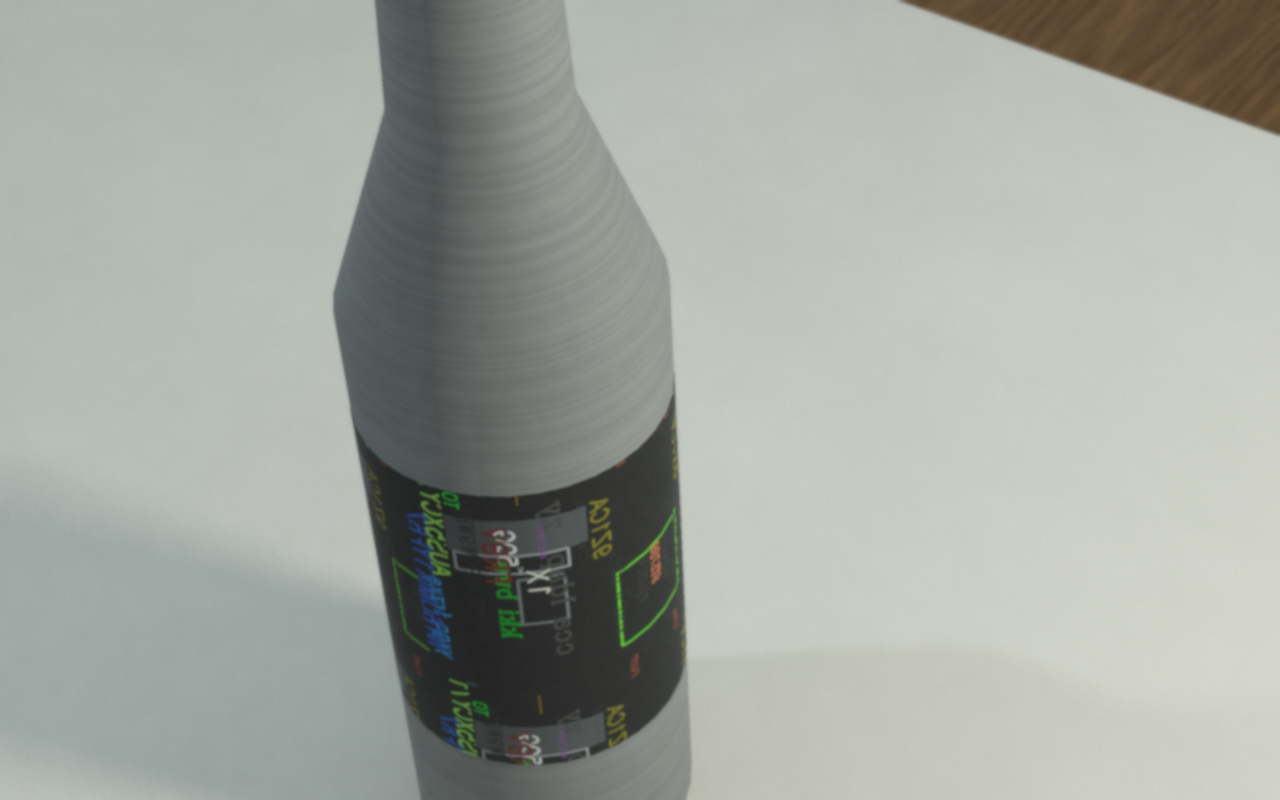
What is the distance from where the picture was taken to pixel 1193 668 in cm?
50.1

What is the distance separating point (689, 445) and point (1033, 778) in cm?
13.0

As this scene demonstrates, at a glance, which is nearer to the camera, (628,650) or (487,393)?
(487,393)

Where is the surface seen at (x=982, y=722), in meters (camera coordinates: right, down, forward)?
(0.076, 0.072, 0.492)

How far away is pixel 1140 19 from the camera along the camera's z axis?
6.172ft

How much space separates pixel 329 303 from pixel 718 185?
118 mm

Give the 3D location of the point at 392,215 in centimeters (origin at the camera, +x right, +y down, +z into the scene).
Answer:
(-4.1, -3.0, 36.6)

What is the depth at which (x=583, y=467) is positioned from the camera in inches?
15.26

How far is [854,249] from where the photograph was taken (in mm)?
616

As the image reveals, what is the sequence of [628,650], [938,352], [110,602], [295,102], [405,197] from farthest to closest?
[295,102] > [938,352] > [110,602] > [628,650] > [405,197]

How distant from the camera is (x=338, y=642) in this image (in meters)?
0.52

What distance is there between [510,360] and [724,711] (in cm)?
15.4

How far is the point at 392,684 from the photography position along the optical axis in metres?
0.51

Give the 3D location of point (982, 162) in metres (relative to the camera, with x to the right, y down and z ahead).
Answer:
(0.099, -0.069, 0.643)

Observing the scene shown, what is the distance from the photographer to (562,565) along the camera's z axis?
40.1 cm

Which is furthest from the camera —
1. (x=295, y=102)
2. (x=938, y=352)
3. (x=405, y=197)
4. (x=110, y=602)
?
(x=295, y=102)

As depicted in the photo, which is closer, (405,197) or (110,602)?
(405,197)

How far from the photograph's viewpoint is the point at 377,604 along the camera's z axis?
52.6cm

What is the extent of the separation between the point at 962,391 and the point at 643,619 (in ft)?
0.57

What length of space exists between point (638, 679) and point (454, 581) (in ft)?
0.16

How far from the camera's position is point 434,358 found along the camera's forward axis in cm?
37.1

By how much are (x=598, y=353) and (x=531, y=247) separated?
23mm

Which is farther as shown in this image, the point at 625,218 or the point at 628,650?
the point at 628,650
